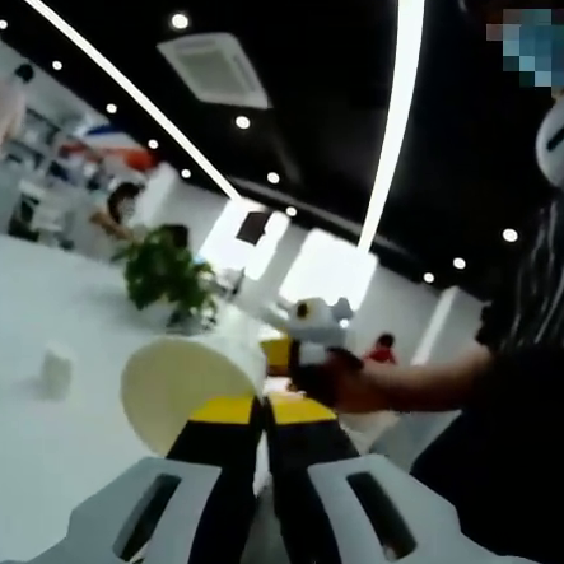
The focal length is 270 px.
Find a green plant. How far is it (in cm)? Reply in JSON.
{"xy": [163, 271], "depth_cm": 78.2}
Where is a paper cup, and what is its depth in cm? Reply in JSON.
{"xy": [173, 373], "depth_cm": 11.3}
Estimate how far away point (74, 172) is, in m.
3.907
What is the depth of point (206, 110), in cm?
346.2
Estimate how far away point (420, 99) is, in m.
1.559
